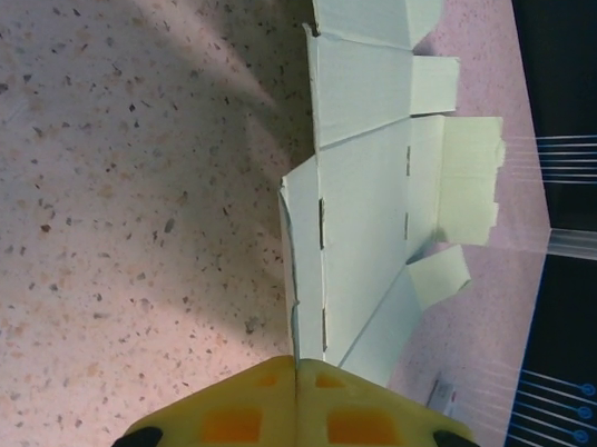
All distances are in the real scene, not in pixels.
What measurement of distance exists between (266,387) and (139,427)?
0.073ft

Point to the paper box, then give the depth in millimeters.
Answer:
(362, 212), 208 millimeters

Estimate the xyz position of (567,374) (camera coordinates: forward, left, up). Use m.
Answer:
(0.725, -0.449, -0.252)

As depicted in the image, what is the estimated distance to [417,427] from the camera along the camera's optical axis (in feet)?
0.208

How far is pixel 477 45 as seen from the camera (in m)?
0.384

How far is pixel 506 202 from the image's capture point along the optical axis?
51.9cm

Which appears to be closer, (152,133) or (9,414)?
(9,414)

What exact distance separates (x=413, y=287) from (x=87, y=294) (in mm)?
232

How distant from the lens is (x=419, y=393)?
361mm

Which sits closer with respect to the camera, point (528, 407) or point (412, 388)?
point (412, 388)

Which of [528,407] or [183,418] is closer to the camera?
[183,418]

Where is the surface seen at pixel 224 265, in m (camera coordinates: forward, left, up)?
(0.176, 0.030, -0.017)

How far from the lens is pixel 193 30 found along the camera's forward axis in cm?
15.2

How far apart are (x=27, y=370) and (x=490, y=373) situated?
0.551 meters

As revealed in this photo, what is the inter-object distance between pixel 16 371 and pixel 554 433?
80.8 cm

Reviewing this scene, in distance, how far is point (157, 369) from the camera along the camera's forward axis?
0.156 metres

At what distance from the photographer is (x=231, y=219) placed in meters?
0.176

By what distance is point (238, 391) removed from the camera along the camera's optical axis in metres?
0.074
